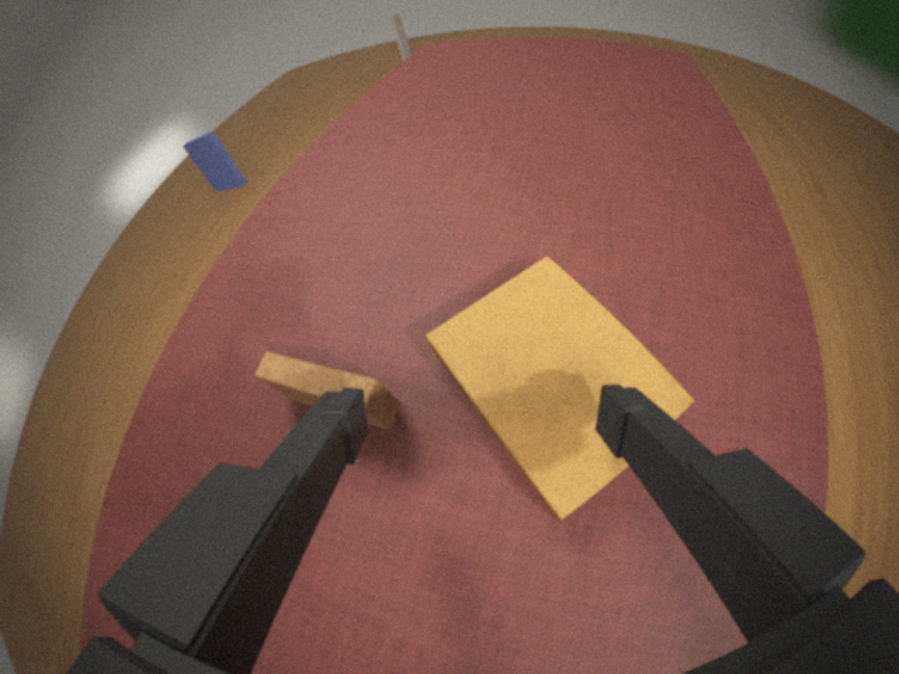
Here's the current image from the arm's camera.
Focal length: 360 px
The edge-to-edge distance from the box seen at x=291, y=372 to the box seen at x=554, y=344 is 0.031m.
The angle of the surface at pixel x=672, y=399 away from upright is 90 deg.
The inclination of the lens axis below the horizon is 58 deg.
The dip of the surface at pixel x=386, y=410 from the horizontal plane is 90 deg.
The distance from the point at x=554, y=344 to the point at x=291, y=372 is 0.135m.
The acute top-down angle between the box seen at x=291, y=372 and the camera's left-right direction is 17 deg.
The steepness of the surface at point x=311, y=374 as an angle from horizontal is 0 deg.
